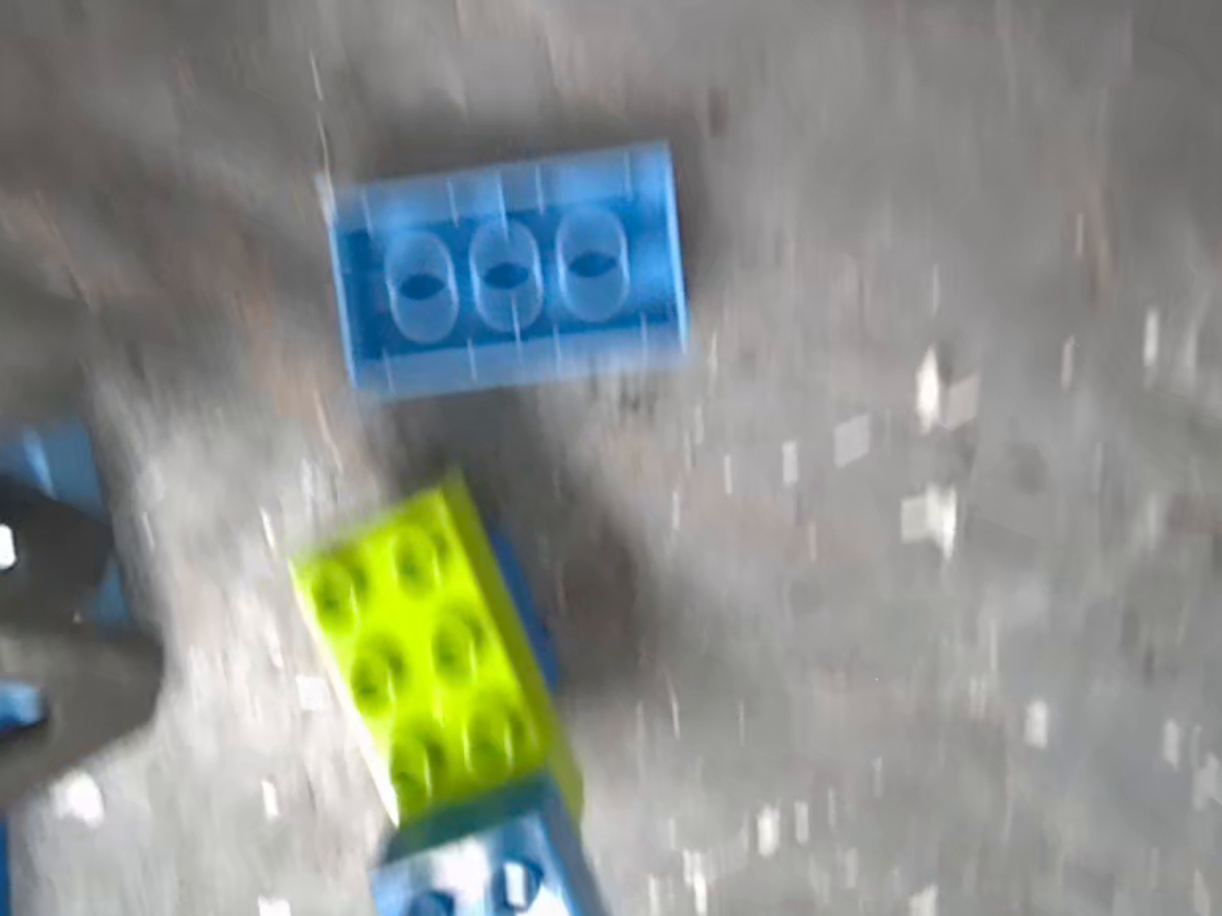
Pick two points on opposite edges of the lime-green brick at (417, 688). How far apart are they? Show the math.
True span ≈ 3.3 cm
Endpoints: (357, 715), (528, 640)
Apparent span = sqrt((528 - 357)^2 + (715 - 640)^2) = 187 px
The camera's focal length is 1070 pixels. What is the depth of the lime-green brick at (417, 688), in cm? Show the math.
Depth = focal length * true span / apparent span = 1070 * 3.3 / 187 = 18.9 cm
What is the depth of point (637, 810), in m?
0.23
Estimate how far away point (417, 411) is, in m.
0.23
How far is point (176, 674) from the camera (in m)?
0.24
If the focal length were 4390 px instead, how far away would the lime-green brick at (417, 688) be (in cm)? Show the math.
Depth = focal length * true span / apparent span = 4390 * 3.3 / 187 = 77.5 cm
